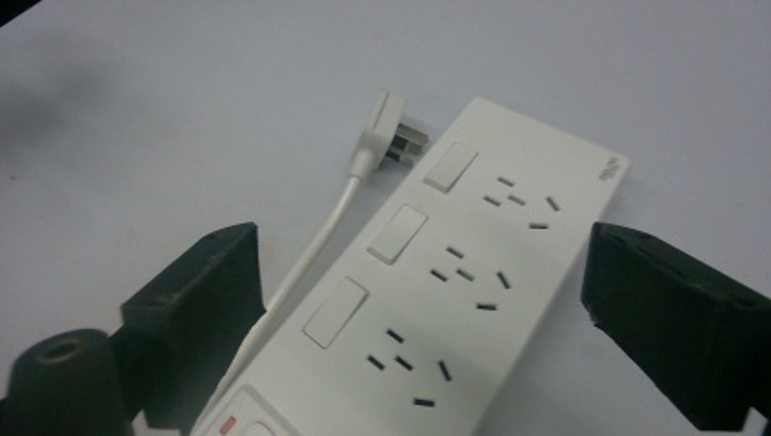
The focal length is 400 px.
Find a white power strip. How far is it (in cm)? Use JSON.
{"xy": [386, 360], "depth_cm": 15.4}
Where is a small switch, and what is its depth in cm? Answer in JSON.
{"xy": [446, 173], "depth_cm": 19.2}
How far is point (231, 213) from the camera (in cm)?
22.9
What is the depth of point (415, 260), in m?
0.173
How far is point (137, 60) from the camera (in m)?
0.319
